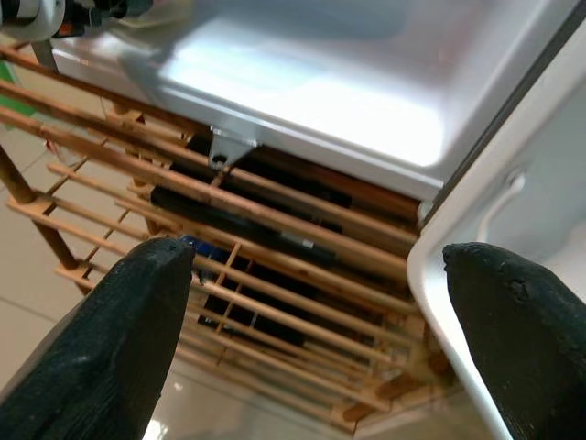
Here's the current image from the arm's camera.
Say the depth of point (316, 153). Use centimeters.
30.5 centimeters.
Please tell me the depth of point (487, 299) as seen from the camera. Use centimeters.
8.1 centimeters.
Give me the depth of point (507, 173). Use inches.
5.7 inches.
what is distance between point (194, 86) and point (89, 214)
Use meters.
0.289 meters.
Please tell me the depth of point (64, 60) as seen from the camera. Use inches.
12.6 inches.
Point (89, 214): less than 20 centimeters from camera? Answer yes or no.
No.
